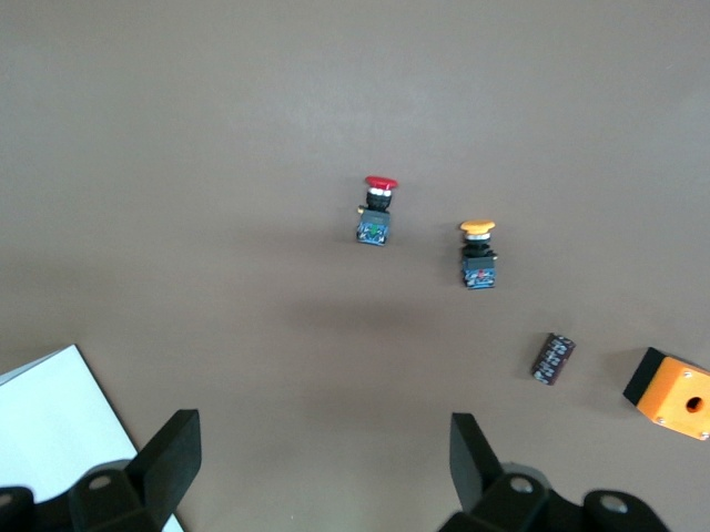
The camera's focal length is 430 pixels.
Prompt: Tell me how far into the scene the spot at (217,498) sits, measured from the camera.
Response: The depth is 62.5cm.

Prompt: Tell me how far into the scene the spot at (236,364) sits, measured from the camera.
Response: The depth is 57.6cm.

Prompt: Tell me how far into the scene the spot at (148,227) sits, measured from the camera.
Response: The depth is 53.6cm.

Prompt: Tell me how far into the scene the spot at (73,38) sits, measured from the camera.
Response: The depth is 48.8cm.

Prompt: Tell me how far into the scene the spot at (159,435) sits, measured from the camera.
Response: The depth is 13.0cm.

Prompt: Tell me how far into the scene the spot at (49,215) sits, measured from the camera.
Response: The depth is 53.6cm.

